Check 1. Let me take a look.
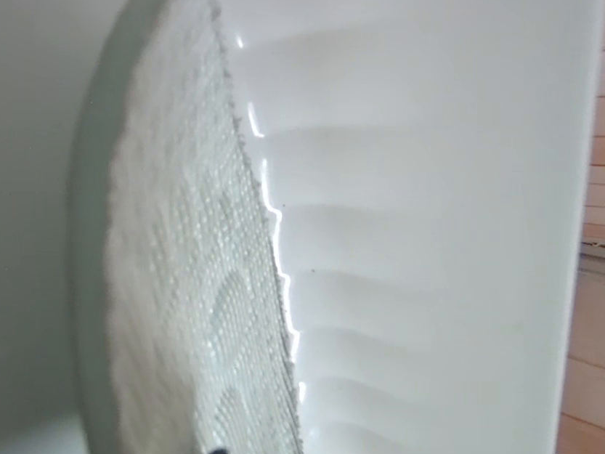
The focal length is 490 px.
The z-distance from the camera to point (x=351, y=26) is 0.102 metres.
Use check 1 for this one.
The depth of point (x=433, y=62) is 0.101 metres.
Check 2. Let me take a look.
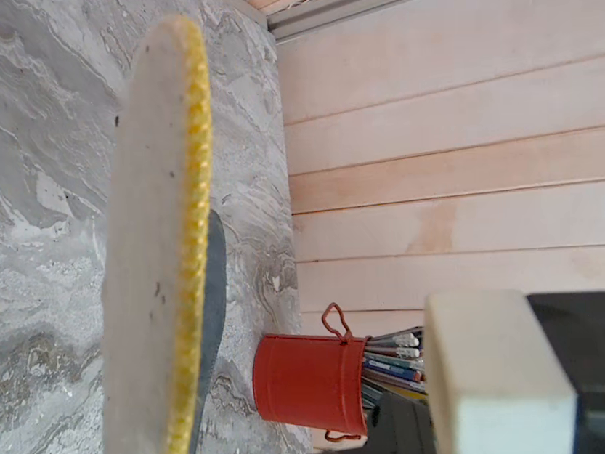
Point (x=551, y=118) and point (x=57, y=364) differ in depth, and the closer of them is point (x=57, y=364).
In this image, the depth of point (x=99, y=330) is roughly 0.326 metres.
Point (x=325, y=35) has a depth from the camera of 0.690 metres.
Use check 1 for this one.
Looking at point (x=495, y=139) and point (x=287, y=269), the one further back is point (x=287, y=269).
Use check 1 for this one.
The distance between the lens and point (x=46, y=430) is 0.088 metres.
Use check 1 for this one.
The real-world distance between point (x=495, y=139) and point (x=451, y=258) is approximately 0.031 metres.
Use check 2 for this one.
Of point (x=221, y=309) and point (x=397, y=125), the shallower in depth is point (x=221, y=309).
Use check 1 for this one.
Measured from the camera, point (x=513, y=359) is 0.139 metres away.
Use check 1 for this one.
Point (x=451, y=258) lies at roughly 0.128 metres from the camera.
